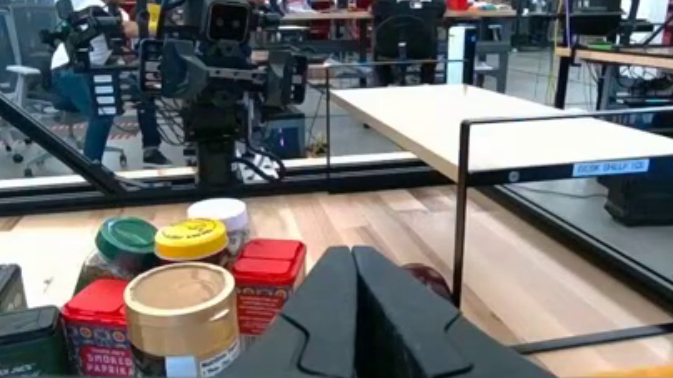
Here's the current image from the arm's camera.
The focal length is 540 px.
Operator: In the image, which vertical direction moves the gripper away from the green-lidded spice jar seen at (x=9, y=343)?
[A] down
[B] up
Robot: [B] up
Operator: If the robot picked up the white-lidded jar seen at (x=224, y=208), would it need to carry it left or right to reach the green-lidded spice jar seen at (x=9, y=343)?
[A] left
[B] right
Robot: [A] left
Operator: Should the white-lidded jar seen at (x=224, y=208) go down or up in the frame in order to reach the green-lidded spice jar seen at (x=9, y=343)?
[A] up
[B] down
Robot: [B] down
